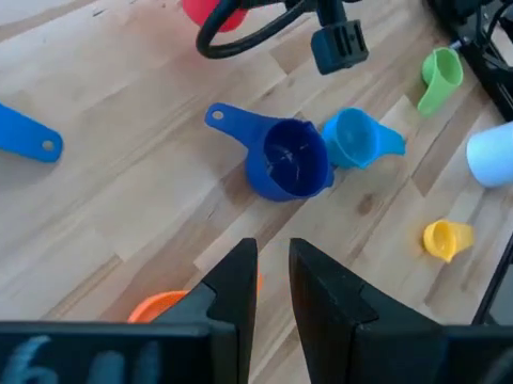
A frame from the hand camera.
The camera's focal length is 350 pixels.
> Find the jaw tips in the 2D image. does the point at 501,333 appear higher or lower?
Lower.
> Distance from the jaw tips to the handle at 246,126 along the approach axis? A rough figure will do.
248 mm.
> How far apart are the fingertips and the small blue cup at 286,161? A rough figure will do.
309 mm.
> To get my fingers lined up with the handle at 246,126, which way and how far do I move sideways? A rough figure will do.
Left by 10 mm.
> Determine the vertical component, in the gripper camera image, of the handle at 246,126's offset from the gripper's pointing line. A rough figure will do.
Up by 2 mm.
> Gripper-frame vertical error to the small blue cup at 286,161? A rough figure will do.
Down by 47 mm.
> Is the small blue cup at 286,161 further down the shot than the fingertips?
No.
